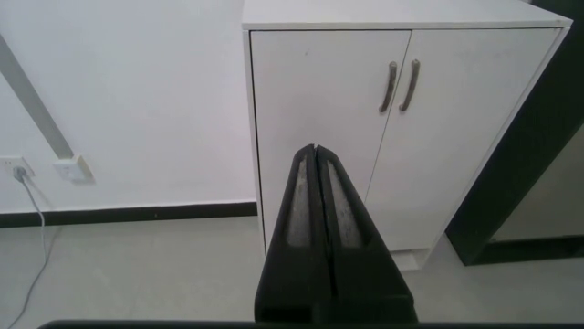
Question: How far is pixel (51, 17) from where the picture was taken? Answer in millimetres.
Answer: It's 604 mm away.

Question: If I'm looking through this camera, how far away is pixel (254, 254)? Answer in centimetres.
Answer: 94.5 cm or so.

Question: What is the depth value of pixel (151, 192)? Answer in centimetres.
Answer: It's roughly 95.0 cm from the lens.

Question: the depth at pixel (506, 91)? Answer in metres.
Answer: Its depth is about 0.505 m.

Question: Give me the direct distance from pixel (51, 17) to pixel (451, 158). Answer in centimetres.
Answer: Looks like 85.3 cm.

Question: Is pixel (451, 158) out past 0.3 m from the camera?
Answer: Yes.

